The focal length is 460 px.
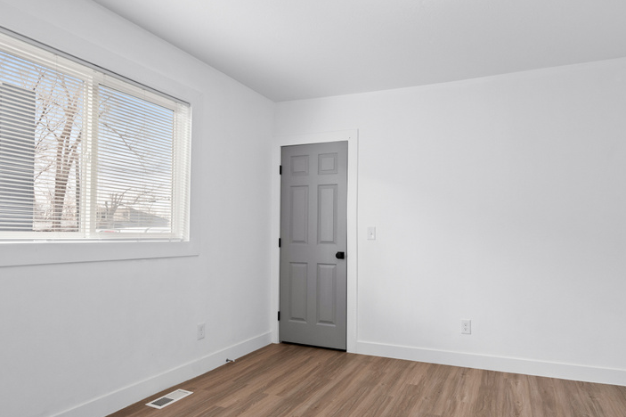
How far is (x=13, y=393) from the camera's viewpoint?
246 centimetres

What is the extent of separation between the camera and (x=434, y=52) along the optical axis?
3445 millimetres

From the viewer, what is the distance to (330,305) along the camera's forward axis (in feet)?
14.6

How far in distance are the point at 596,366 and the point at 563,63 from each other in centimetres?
241

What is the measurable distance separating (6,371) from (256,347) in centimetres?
227

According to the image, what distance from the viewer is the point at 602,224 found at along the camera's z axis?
3434 millimetres

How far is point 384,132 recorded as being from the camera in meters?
4.32

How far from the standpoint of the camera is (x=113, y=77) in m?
3.10

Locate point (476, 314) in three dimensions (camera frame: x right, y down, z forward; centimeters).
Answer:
(140, 90, 381)

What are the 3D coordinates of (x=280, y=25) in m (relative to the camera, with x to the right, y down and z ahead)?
(-0.21, -1.22, 3.12)

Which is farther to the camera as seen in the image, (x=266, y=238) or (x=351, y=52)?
(x=266, y=238)

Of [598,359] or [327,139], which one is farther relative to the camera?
[327,139]

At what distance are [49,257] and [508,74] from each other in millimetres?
3626

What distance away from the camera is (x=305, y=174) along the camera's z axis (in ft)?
15.3

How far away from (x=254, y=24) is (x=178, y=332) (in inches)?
89.2

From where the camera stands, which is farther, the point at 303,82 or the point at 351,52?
the point at 303,82

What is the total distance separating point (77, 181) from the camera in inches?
113

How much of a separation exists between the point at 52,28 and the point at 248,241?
7.56 feet

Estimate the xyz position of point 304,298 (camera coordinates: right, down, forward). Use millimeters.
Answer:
(-72, 907, 4586)

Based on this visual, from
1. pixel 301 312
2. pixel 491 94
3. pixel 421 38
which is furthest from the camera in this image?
pixel 301 312

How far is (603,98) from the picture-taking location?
11.4ft

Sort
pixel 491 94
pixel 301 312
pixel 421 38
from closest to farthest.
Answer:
pixel 421 38
pixel 491 94
pixel 301 312

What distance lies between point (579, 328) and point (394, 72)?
8.39 feet
